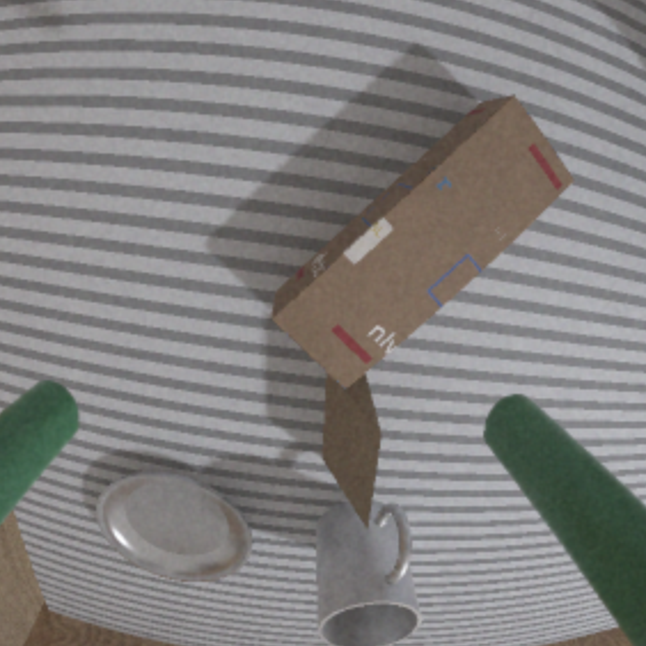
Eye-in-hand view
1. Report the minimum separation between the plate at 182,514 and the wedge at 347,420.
About 0.087 m
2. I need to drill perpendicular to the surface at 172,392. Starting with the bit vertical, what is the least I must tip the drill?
About 0°
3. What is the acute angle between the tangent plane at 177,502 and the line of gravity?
About 90°
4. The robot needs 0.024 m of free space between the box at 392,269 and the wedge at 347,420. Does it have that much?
No
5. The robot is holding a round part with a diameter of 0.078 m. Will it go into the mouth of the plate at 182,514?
Yes
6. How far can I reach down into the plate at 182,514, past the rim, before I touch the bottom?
About 0.018 m
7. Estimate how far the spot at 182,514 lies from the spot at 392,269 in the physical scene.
About 0.303 m
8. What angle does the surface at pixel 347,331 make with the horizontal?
About 0°
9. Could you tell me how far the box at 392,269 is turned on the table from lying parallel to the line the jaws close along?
About 46°
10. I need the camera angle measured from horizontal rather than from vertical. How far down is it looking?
About 69°
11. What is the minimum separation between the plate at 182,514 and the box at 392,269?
About 0.159 m
